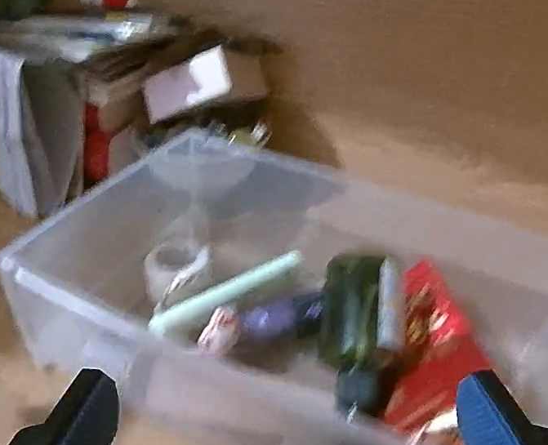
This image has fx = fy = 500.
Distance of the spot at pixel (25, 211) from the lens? 376 mm
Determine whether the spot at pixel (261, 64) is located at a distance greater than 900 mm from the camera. no
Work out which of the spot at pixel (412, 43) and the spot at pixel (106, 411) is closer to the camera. the spot at pixel (106, 411)
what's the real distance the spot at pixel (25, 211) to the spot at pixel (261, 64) 228 mm
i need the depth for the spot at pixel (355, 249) 310 mm
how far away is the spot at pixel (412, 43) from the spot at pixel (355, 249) 162 mm
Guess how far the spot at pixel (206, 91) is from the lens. 354 mm
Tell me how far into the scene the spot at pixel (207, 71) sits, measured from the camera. 351 mm
